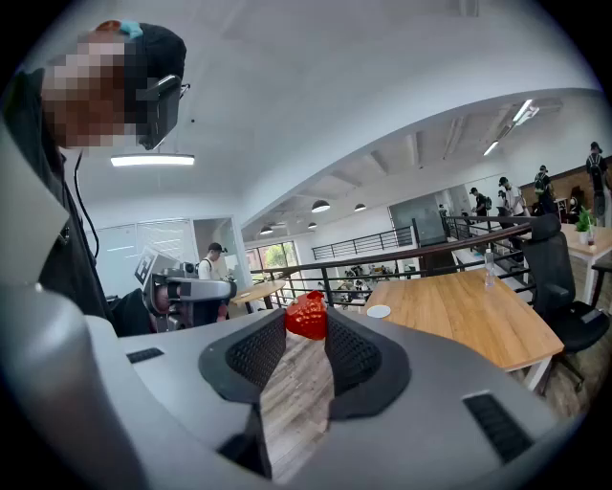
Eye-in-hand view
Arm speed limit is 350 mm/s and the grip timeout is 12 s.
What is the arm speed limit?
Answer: The arm speed limit is 350 mm/s.
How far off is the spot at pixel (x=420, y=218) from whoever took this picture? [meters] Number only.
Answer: 4.24
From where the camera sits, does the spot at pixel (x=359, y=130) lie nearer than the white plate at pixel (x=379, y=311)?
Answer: no
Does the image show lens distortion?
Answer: Yes, it has a strong fisheye look with curved lines and dark corners.
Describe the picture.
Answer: A gripper holds a shiny red object in a bright, white-walled office with wooden tables, black railings and several people, one of them close by on the left with a blurred face.
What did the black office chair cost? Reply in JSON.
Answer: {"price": null, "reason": "cannot be told from the photo"}
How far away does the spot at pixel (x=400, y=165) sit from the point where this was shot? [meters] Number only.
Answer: 3.75
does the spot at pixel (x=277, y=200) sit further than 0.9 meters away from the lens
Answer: yes
